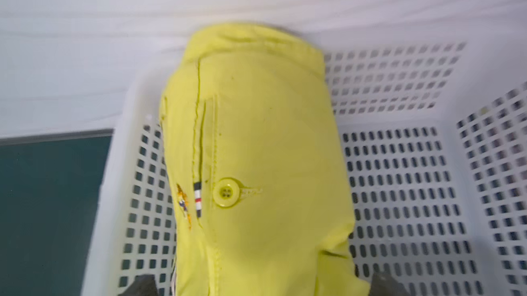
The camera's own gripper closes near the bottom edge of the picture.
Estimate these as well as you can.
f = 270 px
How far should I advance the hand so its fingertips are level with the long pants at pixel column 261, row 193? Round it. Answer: 7 cm.
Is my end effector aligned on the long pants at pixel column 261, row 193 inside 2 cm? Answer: Yep.
